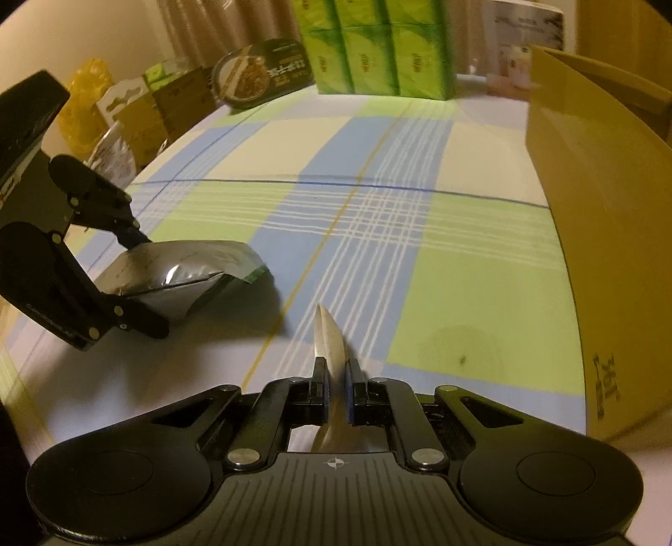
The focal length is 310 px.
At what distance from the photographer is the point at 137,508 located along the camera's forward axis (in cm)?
3.5

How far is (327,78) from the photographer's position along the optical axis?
469mm

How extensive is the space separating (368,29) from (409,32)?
0.067m

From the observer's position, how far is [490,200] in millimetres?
246

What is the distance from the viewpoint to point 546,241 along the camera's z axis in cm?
20.7

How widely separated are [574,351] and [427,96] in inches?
17.09

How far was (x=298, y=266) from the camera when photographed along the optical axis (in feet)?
0.773

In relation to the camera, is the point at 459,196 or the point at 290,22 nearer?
the point at 459,196

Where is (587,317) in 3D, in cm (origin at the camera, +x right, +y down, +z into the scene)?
(15.2, 1.6, 14.4)

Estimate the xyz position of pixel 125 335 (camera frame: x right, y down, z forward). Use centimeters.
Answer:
(-17.8, 3.8, 22.4)

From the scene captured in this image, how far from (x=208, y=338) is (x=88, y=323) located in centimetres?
8.8

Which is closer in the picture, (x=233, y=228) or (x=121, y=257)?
(x=121, y=257)

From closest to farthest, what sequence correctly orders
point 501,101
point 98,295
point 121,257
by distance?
point 98,295
point 121,257
point 501,101

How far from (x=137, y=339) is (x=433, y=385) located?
0.222 metres

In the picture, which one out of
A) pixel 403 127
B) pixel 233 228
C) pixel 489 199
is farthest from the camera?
pixel 403 127

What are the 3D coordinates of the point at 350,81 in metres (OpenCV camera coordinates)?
(0.027, -0.361, 0.456)

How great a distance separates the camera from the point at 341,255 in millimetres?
236

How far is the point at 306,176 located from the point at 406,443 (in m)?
0.305

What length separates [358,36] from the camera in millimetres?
378

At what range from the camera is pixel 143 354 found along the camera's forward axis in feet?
0.685

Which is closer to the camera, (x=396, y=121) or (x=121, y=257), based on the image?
(x=121, y=257)

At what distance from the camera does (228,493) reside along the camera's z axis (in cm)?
4.4

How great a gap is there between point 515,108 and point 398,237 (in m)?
0.359
